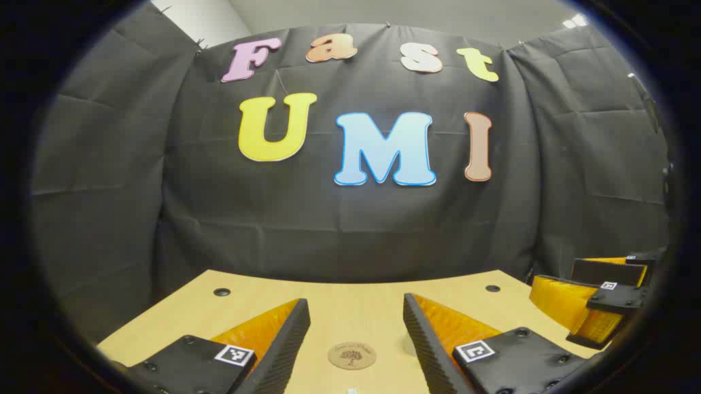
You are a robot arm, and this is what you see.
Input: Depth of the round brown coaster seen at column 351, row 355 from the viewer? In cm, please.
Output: 34.5
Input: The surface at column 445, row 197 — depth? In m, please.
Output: 0.831
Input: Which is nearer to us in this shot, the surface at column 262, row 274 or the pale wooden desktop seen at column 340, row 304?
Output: pale wooden desktop seen at column 340, row 304
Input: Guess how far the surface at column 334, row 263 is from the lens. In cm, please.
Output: 81.0
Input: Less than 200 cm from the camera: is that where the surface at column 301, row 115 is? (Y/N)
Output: Y
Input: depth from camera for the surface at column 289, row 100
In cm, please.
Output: 83.8
